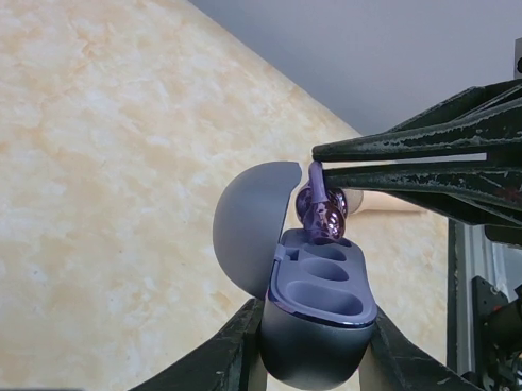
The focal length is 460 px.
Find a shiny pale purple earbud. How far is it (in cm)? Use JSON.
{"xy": [324, 217], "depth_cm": 13.5}
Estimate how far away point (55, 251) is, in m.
0.350
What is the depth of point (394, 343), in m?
0.107
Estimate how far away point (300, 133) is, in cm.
64.2
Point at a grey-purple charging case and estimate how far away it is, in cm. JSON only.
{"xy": [302, 275], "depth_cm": 11.6}
